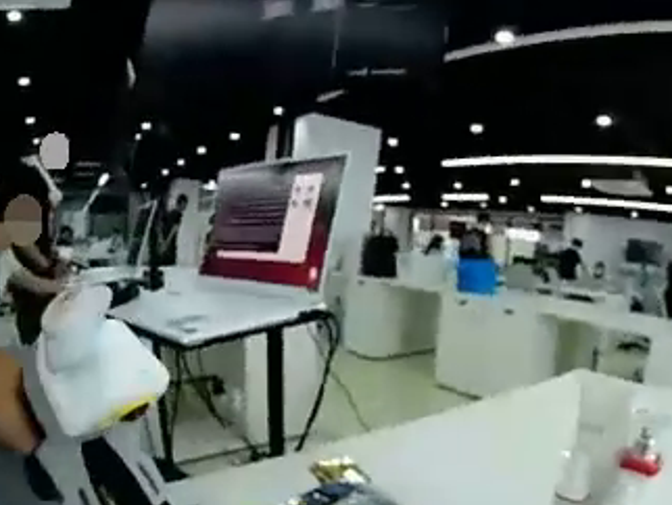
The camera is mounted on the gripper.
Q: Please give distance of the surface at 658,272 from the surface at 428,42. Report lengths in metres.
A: Roughly 4.93 metres.
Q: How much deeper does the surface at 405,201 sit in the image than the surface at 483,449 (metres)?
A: Roughly 4.64 metres.
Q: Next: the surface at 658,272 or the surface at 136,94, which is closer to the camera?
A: The surface at 136,94.
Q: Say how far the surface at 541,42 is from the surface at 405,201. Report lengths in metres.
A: Roughly 2.78 metres.
